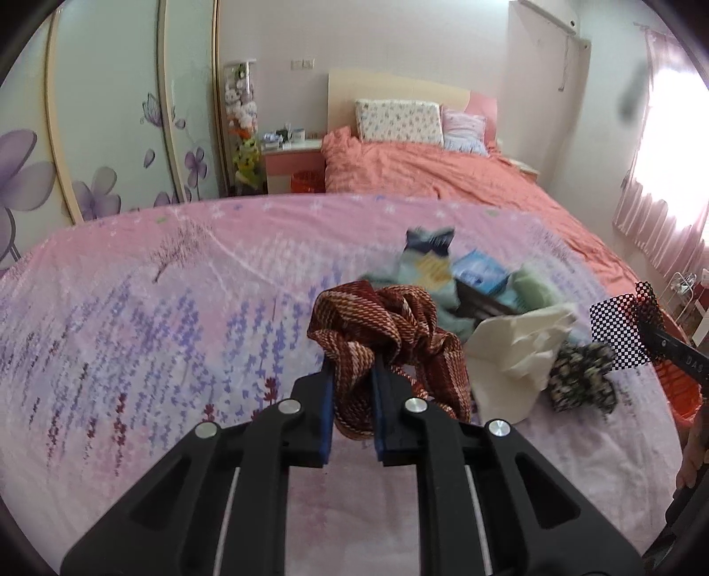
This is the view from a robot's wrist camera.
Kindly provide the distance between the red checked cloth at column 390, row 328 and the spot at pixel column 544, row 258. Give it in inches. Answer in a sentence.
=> The direct distance between the red checked cloth at column 390, row 328 and the spot at pixel column 544, row 258 works out to 13.9in.
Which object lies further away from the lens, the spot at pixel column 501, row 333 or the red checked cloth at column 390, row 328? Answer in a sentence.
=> Of the two, the spot at pixel column 501, row 333 and the red checked cloth at column 390, row 328, the farther is the spot at pixel column 501, row 333.
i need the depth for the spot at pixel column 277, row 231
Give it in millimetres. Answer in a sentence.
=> The spot at pixel column 277, row 231 appears at a camera distance of 332mm.
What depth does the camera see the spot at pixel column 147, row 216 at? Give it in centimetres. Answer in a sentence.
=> Along the camera's viewing axis, the spot at pixel column 147, row 216 is 37.1cm out.
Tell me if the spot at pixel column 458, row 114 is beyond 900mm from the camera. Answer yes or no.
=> Yes.
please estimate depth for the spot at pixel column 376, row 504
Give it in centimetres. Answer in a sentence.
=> The spot at pixel column 376, row 504 sits 12.4cm from the camera.
